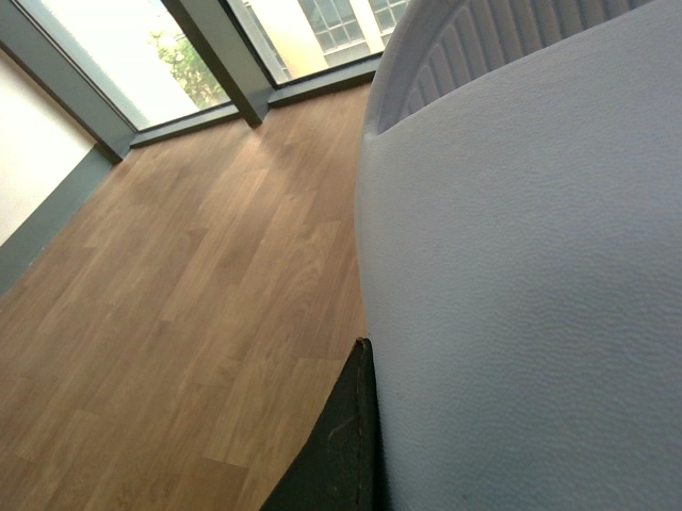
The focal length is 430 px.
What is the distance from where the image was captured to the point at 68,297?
1.432 metres

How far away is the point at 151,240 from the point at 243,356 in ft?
2.361

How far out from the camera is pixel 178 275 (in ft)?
3.905

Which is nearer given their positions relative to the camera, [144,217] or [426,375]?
[426,375]

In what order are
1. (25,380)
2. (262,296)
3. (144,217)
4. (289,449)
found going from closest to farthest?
(289,449)
(262,296)
(25,380)
(144,217)

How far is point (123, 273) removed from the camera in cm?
135.6

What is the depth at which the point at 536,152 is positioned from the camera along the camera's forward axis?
0.066 m

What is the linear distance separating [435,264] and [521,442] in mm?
30

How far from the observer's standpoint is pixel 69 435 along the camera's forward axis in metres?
0.993

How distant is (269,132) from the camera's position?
58.53 inches

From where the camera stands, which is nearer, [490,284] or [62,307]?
[490,284]

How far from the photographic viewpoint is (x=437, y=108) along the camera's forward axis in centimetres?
8.2

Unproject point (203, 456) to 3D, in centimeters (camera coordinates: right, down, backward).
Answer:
(-25.2, 36.1, -77.7)

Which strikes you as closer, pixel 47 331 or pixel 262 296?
pixel 262 296

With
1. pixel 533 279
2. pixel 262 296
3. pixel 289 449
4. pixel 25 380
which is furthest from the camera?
pixel 25 380

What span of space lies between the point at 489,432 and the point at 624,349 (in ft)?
0.076

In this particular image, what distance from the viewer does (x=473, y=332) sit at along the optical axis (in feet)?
0.220

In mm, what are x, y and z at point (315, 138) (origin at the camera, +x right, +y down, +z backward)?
(-74, -371, -1300)

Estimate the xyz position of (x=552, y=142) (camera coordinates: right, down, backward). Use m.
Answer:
(0.033, -0.018, -0.065)

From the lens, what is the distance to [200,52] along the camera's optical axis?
136.8cm

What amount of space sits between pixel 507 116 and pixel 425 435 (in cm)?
5.5

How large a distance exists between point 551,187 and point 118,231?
1.742 meters
